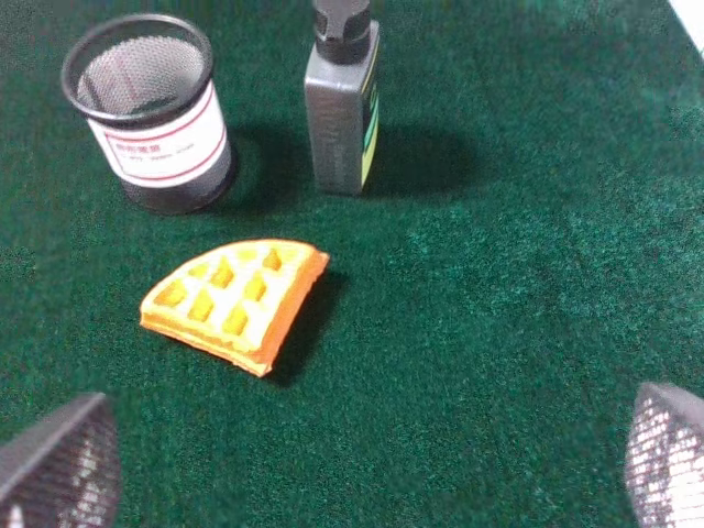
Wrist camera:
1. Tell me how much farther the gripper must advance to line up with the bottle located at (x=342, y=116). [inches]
12.0 inches
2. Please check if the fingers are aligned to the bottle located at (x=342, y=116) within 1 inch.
Yes
